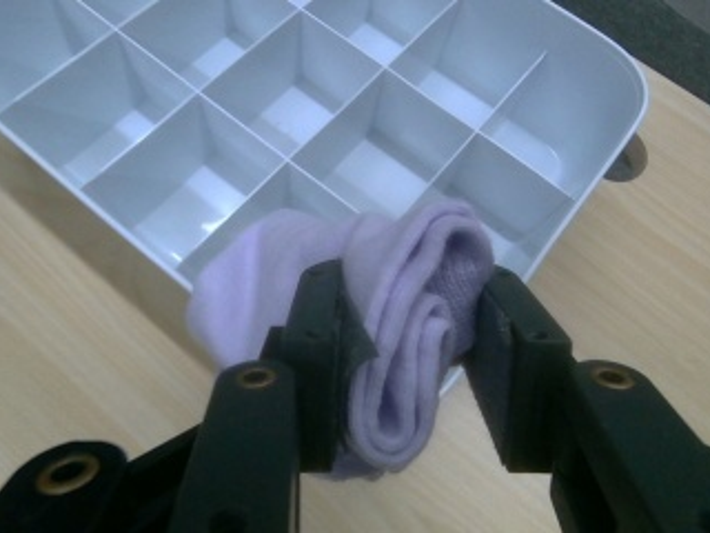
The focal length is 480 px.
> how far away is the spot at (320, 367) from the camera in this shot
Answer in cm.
7.1
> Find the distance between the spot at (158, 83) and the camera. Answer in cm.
27.2
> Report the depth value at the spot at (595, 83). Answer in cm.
26.4
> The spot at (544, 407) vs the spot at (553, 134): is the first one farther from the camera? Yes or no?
no
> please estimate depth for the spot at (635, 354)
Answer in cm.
27.6
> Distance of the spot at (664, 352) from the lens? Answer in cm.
27.8
